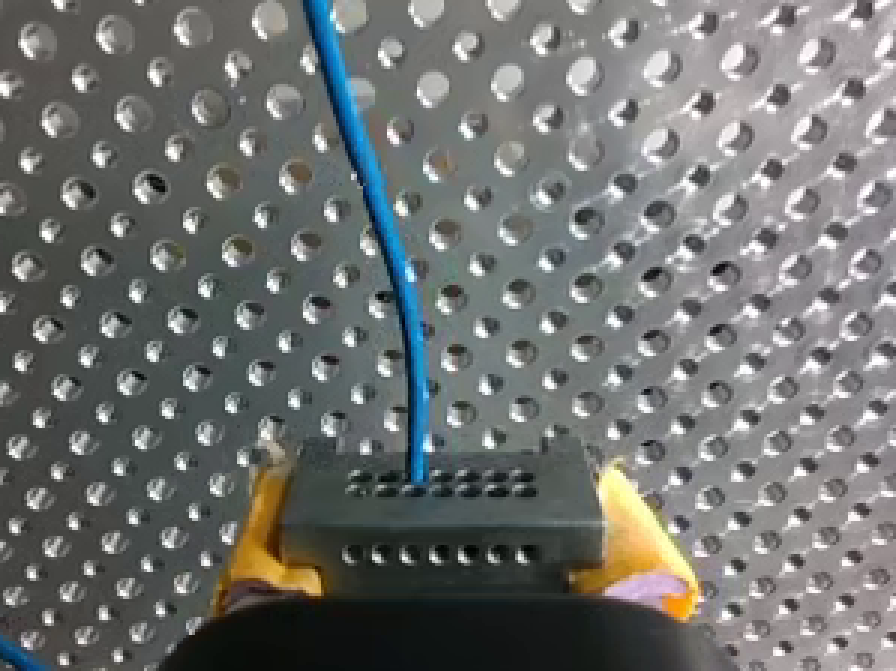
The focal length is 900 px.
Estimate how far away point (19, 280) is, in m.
0.262
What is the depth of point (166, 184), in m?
0.251
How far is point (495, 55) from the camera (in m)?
0.236
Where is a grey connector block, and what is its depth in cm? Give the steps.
Pixel: (486, 531)
Edges: (282, 519), (600, 515)
Apparent size = √((600 - 282)² + (519 - 515)²) = 318 px
Real size ≈ 4.1 cm
Depth = focal length · real size / apparent size = 900 · 4.1 / 318 = 11.6 cm
